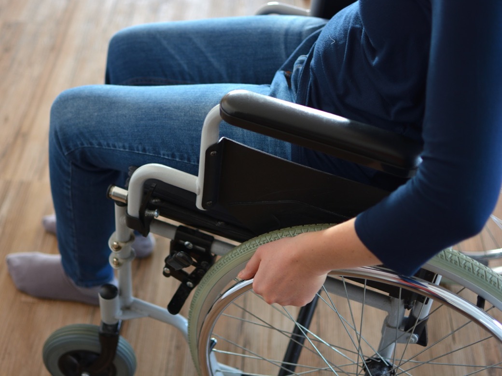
What's the gray sock at pixel [47, 278]'s width? A rough figure will do.
Approximately 0.1 meters.
Report the depth value at the black padded armrest at pixel [321, 132]. A rough figure will do.
Approximately 1.1 meters.
what depth is the gray sock at pixel [47, 278] at
A rough figure will do.
Approximately 1.8 meters.
Tell me how far it is between the gray sock at pixel [47, 278] and the black padded armrest at pixel [321, 132]. A rough figure will do.
Approximately 0.9 meters.
Quick check: the black padded armrest at pixel [321, 132] wider than 0.1 meters?
No.
